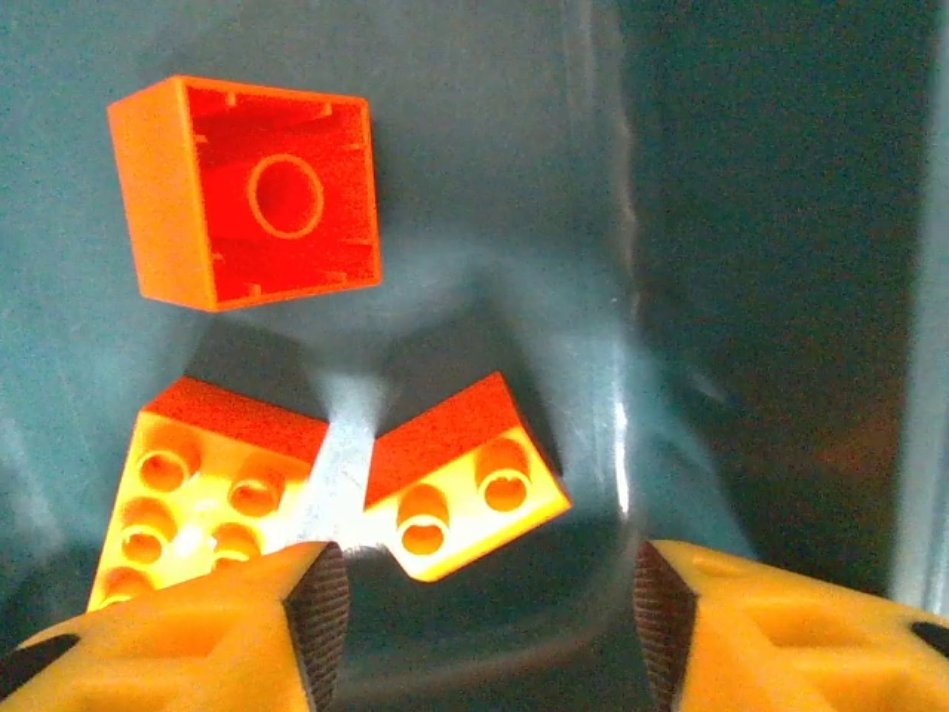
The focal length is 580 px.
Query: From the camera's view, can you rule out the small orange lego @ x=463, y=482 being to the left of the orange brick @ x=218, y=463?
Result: yes
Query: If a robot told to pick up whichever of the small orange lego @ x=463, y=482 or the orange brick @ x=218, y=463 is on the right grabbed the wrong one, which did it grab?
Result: the orange brick
